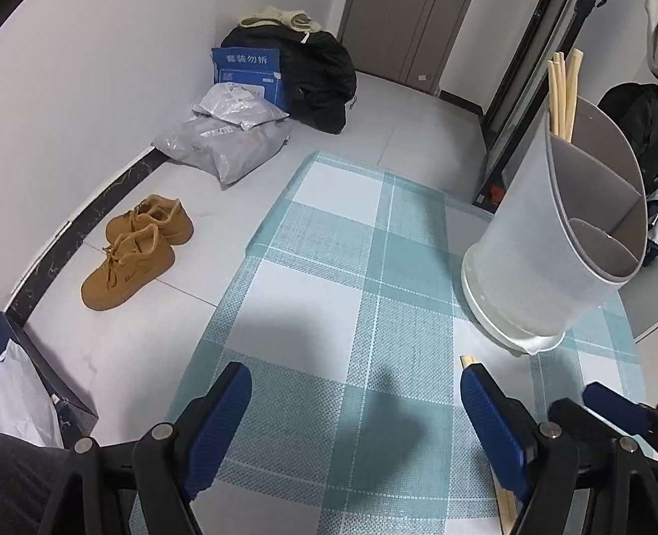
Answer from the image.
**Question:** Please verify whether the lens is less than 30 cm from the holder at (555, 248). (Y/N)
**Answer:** Y

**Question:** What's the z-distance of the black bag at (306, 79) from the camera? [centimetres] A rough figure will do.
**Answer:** 101 cm, roughly.

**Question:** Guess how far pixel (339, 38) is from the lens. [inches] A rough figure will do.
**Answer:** Depth: 76 in.

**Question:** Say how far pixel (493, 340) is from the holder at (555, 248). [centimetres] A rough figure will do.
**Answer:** ~10 cm

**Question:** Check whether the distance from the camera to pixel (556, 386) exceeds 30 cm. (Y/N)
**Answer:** N

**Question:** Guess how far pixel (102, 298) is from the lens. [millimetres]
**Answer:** It's 568 mm away.

